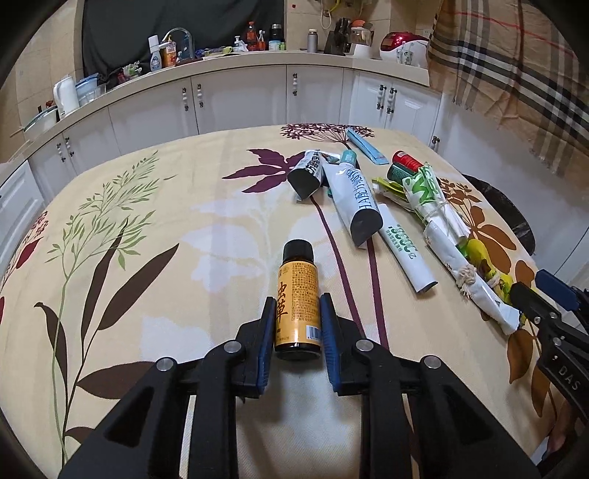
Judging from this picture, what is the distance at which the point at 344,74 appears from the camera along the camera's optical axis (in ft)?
2.890

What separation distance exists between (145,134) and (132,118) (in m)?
0.115

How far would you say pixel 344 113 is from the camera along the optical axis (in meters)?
1.054

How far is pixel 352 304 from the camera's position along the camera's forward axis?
0.447ft

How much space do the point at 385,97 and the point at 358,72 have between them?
0.890 ft

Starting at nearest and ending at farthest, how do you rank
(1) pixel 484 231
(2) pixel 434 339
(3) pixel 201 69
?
(2) pixel 434 339 < (1) pixel 484 231 < (3) pixel 201 69

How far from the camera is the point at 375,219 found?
14.8 centimetres

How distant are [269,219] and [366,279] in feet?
0.304

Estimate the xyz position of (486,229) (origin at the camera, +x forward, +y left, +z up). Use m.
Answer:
(0.189, -0.213, 0.020)

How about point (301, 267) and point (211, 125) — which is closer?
point (301, 267)

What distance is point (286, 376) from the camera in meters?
0.105

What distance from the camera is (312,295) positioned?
11.3 cm

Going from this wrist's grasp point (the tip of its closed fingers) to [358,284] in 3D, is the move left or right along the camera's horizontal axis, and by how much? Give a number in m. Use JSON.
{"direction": "right", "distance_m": 0.041}

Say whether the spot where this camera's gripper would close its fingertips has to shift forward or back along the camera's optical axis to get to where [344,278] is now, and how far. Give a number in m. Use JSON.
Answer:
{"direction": "forward", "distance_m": 0.020}

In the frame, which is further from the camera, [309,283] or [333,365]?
[309,283]

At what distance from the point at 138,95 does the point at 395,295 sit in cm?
118.2

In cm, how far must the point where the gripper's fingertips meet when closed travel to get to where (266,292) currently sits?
2.3

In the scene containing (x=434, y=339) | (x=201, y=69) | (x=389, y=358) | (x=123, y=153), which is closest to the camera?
(x=389, y=358)

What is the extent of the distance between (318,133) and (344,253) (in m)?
0.255

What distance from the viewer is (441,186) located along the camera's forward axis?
240 mm

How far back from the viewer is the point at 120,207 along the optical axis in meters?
0.204

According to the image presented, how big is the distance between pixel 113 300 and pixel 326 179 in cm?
22.2

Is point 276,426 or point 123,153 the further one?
point 123,153

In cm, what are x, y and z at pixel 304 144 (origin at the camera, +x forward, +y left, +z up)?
(30.4, -1.0, 14.8)

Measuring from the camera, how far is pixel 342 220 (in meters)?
0.191

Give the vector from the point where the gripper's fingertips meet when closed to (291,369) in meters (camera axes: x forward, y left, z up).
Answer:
(-0.023, 0.003, -0.030)

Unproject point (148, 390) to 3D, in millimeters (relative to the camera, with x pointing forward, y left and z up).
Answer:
(48, 47, -45)
